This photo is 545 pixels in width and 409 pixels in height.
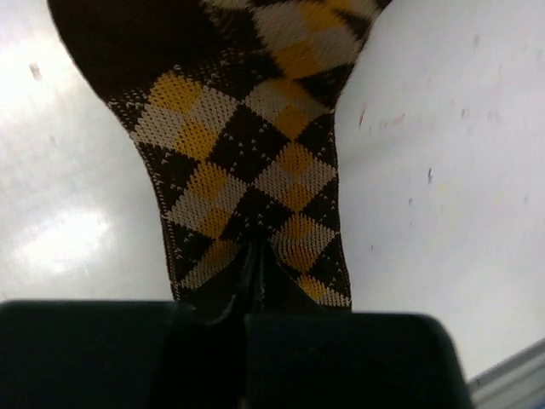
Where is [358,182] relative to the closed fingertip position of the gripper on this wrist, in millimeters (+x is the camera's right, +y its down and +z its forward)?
(47, -29, 8)

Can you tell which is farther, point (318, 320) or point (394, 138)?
point (394, 138)

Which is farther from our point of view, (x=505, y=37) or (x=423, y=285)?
(x=423, y=285)

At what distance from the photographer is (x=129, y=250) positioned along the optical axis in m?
0.14

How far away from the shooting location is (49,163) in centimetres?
11.8

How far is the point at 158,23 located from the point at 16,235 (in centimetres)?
9.3

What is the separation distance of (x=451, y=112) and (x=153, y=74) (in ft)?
0.44

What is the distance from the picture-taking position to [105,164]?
0.404ft

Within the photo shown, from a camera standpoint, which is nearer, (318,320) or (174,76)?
(318,320)

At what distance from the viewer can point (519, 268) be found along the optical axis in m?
0.22

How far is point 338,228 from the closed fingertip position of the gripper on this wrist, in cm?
3.7

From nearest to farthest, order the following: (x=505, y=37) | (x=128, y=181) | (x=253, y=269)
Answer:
(x=253, y=269)
(x=128, y=181)
(x=505, y=37)

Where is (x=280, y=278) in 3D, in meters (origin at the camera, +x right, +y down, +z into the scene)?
(0.003, 0.021, 0.098)

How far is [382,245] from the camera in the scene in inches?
6.92

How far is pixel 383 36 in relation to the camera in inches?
5.30

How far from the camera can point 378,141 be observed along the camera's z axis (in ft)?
0.50

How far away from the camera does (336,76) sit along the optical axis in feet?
0.42

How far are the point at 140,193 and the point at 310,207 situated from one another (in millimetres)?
70

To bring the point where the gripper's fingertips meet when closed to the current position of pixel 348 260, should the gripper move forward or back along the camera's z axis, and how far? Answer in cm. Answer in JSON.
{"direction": "forward", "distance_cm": 2.4}

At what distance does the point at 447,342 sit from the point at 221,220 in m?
0.11

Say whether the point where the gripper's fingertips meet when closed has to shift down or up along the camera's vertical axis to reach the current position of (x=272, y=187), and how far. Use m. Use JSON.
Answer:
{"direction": "up", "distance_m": 0.025}

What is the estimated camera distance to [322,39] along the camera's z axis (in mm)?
118

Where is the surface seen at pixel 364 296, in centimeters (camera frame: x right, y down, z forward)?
(5.2, 5.0, 18.6)

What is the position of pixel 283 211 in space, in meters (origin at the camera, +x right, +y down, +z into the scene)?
(0.005, 0.002, 0.141)

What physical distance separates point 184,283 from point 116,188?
0.05 m

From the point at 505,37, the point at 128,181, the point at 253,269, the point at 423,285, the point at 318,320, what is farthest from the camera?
the point at 423,285

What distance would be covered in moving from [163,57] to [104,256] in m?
0.08
